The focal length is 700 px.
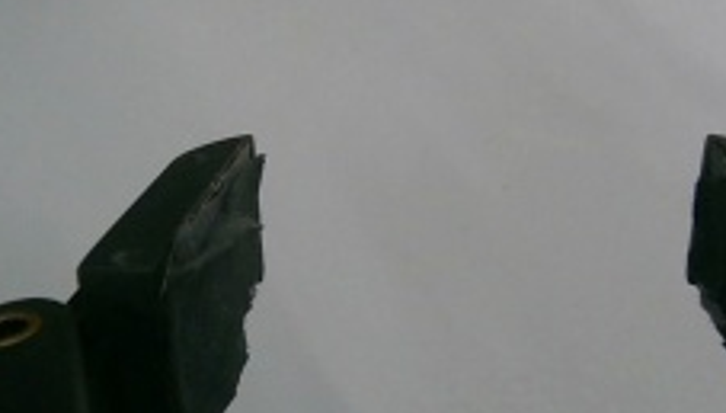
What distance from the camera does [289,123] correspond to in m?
0.281

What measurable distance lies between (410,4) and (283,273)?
0.138 m

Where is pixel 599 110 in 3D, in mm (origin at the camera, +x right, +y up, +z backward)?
(100, 40, -284)

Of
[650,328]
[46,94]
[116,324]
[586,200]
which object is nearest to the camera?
[116,324]

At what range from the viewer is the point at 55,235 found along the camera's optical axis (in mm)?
258

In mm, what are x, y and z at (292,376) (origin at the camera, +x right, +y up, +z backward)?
(-23, -56, -236)

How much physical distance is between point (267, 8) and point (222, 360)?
9.75 inches

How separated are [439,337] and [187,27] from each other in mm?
171

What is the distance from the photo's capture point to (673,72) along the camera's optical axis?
0.962 feet

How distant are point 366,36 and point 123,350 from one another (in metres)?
0.246

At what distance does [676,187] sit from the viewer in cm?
26.8

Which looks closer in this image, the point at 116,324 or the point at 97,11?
the point at 116,324

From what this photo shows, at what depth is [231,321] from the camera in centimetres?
8.9

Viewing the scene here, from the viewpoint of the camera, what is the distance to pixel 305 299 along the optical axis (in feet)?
0.813

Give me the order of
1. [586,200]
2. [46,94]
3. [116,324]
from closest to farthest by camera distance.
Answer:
[116,324] → [586,200] → [46,94]

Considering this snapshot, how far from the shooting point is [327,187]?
0.267m

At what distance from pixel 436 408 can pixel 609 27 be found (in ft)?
0.612

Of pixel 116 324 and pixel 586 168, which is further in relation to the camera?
pixel 586 168

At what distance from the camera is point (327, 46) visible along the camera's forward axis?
0.299 m

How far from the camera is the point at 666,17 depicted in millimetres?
307

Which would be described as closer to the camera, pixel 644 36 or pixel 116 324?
pixel 116 324

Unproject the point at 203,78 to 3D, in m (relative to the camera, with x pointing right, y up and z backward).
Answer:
(-0.066, 0.054, -0.290)

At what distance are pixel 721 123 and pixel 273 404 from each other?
0.211m
